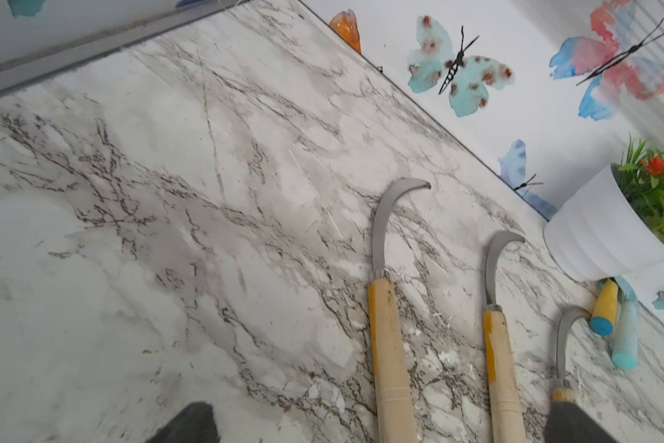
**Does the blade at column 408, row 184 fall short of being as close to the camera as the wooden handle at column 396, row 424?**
yes

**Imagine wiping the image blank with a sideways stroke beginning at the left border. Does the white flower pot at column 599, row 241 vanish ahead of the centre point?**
no

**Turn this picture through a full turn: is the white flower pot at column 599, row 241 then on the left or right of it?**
right

